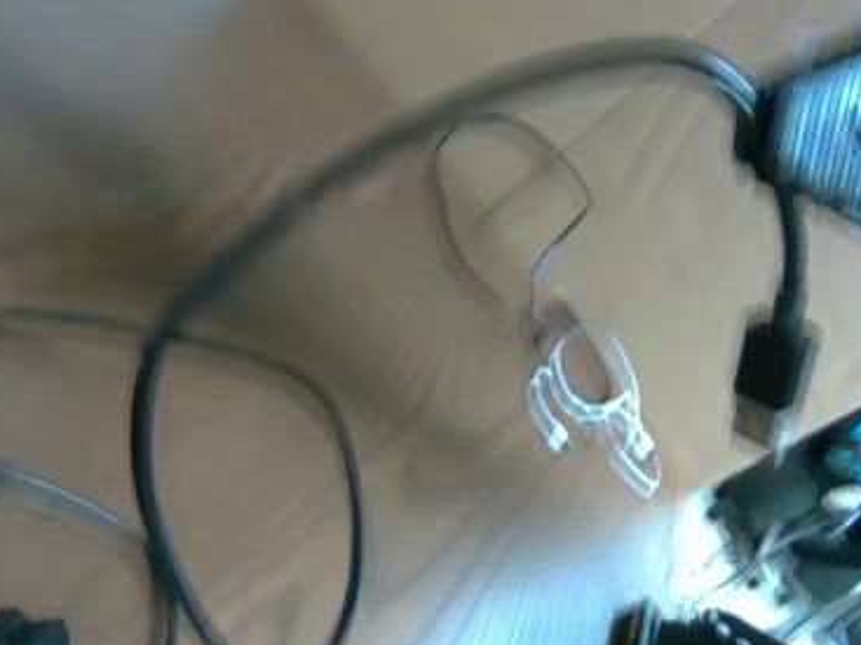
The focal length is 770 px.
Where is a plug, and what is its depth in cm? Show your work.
Position in the image: (775, 362)
Edges: (737, 374), (806, 390)
Apparent span = √((806 − 737)² + (390 − 374)²) = 71 px
True span ≈ 1.4 cm
Distance = focal length × true span / apparent span = 770 × 1.4 / 71 = 15.2 cm
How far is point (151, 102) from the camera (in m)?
0.51
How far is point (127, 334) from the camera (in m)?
0.37
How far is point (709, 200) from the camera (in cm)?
79.1
